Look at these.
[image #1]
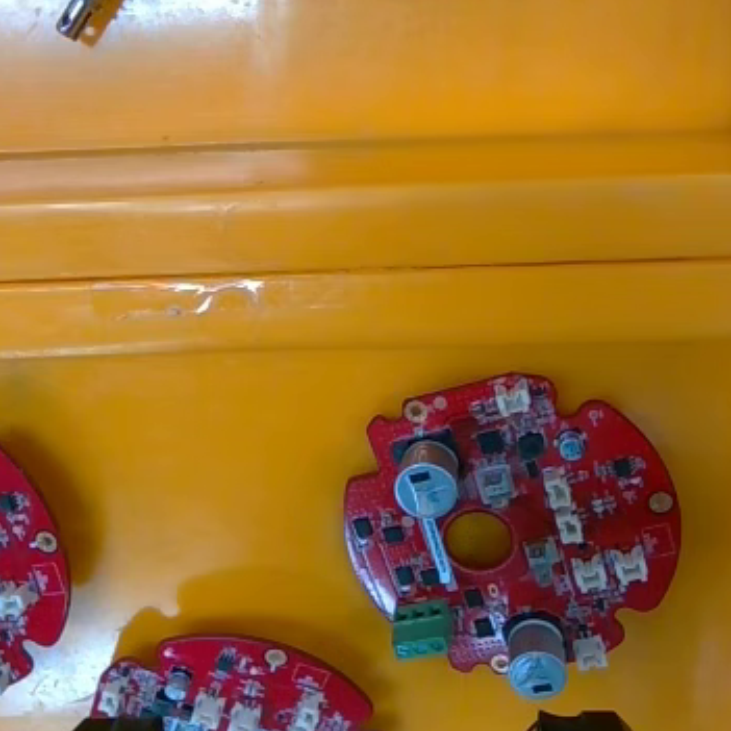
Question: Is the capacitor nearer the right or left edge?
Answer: Right

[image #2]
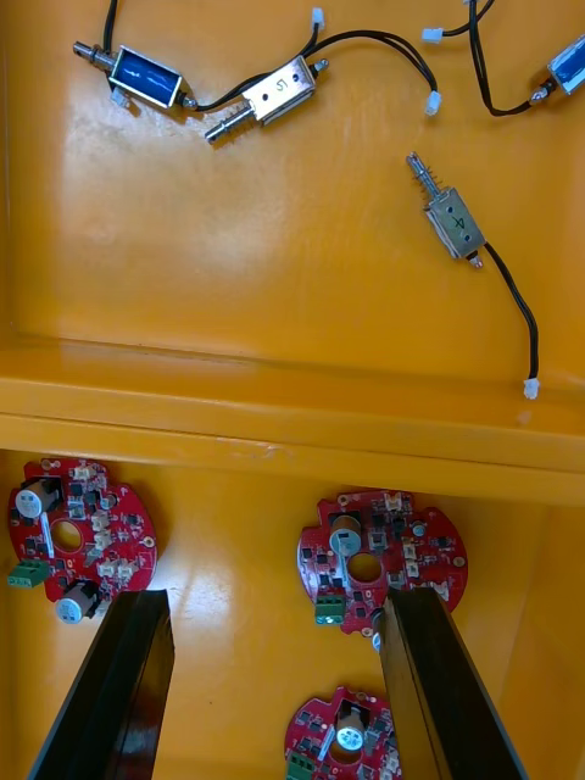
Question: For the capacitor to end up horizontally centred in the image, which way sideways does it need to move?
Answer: Right

